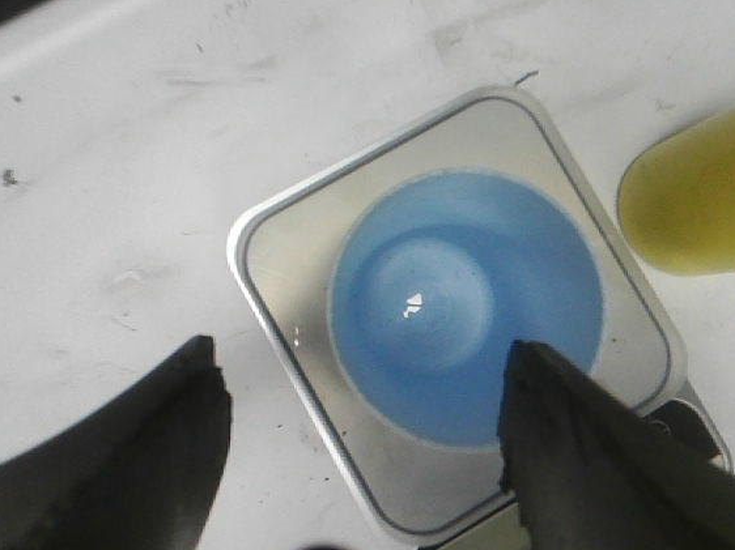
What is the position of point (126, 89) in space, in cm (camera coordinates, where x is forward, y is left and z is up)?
(28.6, 10.8, 8.3)

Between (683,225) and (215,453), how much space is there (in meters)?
0.210

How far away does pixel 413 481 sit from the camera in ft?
0.820

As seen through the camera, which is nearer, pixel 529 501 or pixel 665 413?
pixel 529 501

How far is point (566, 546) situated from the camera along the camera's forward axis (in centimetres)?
9.4

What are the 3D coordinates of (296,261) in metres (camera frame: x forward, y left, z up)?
(0.249, 0.028, 0.005)

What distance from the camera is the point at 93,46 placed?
0.285 meters

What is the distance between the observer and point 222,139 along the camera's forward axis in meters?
0.286

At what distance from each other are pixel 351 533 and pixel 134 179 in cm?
18.0

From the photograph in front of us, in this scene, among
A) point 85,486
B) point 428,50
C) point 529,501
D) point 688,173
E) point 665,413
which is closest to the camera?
point 85,486

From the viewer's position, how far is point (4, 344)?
0.910 feet

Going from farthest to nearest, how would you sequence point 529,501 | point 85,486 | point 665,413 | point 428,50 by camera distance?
1. point 428,50
2. point 665,413
3. point 529,501
4. point 85,486

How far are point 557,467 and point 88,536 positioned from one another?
2.49 inches

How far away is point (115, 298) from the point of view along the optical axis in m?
0.281

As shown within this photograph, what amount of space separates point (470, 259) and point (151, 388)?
14.6 cm

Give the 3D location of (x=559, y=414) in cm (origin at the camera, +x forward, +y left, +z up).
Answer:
(9.6, -2.8, -2.1)

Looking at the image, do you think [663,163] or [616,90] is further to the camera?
[616,90]

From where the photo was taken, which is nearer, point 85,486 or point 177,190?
point 85,486

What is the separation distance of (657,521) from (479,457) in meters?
0.186

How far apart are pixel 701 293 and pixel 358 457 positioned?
6.87 inches

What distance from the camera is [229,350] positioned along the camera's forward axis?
283 millimetres

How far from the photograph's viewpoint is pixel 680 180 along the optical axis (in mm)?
248

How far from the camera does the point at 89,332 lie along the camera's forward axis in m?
0.280
